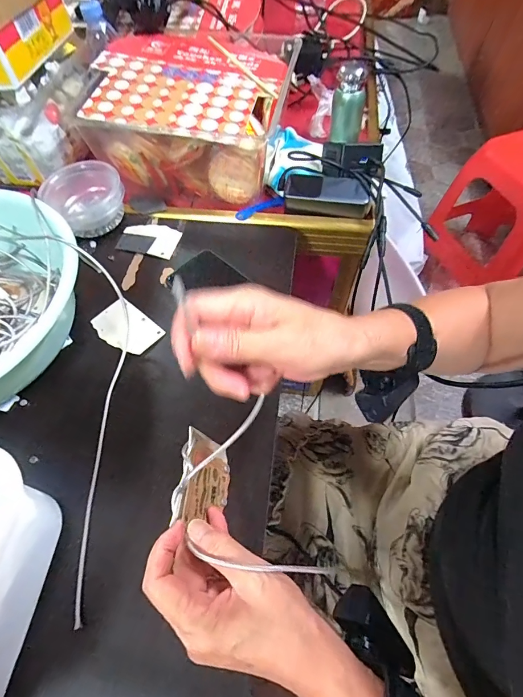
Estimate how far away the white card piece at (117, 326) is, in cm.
45.5
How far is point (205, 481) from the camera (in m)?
0.31
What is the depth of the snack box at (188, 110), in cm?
60.7
